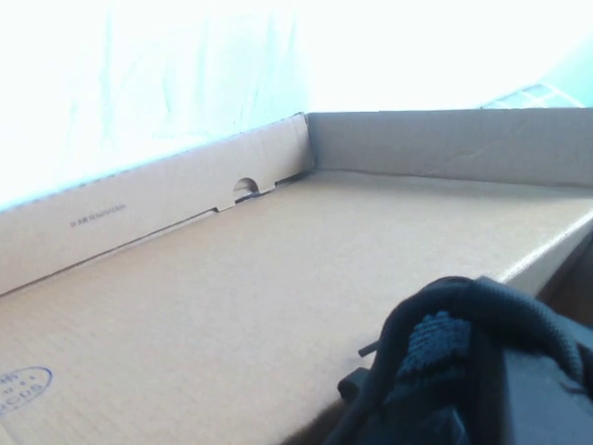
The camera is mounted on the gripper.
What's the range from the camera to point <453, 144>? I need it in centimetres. 35 cm
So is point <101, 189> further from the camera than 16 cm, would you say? yes
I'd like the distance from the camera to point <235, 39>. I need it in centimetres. 35 cm
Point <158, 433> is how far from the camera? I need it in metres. 0.17 m
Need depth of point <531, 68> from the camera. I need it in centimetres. 65 cm
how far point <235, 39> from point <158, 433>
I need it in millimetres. 249 mm
